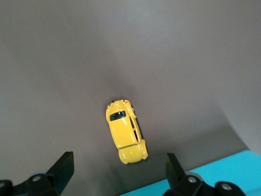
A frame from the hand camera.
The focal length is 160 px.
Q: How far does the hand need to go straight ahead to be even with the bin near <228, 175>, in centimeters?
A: Around 3.9 centimeters to go.
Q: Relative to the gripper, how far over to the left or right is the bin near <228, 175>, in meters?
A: Approximately 0.141 meters to the right.
